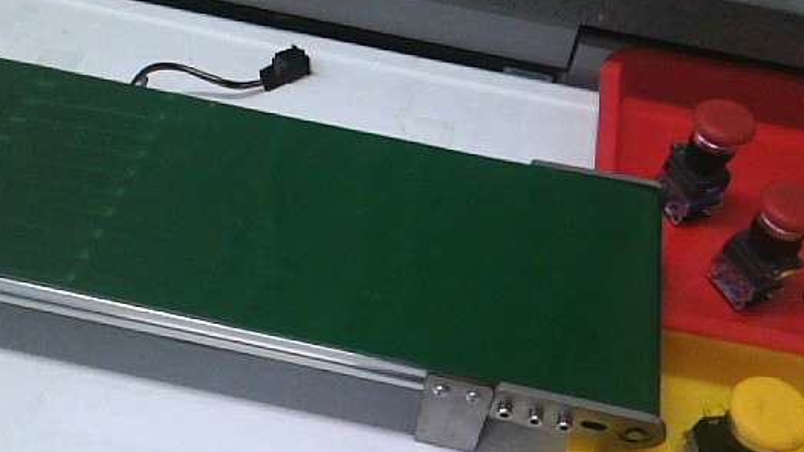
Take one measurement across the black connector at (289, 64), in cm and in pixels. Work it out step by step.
True size ≈ 4.0 cm
Edge pixels: (260, 80), (307, 56)
Apparent size = √((307 − 260)² + (80 − 56)²) = 53 px
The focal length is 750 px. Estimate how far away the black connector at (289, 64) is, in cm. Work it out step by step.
Depth = focal length × true size ÷ apparent size = 750 × 4.0 ÷ 53 = 56.6 cm
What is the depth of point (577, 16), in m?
0.528
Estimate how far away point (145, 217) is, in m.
0.389
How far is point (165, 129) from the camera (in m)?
0.425
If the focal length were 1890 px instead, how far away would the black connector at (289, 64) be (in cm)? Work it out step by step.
Depth = focal length × true size ÷ apparent size = 1890 × 4.0 ÷ 53 = 142.6 cm
